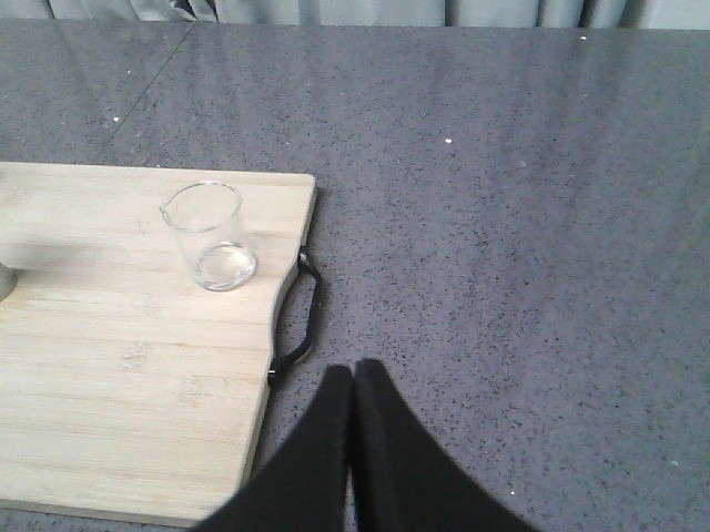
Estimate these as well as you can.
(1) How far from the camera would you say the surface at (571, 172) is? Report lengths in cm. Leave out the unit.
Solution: 47.4
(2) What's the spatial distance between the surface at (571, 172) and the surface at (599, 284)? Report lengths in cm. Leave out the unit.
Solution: 12.9
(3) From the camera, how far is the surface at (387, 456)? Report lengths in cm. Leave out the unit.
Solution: 7.9
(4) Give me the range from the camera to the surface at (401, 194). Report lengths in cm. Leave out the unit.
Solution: 46.1
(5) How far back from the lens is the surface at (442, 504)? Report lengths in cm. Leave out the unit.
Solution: 6.7
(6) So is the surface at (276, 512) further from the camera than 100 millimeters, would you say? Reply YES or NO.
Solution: NO
